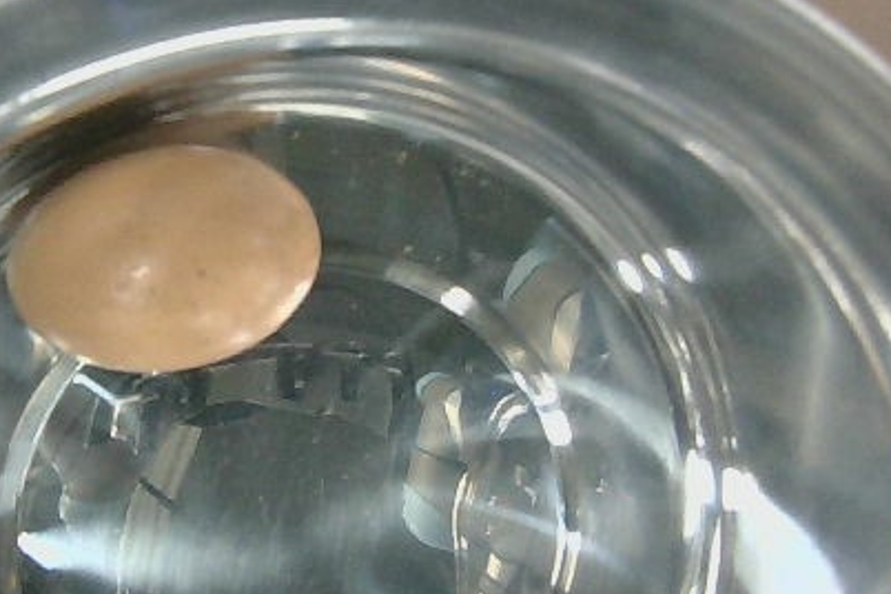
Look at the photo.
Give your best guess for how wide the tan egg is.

5.7 cm.

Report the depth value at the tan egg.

18.7 cm.

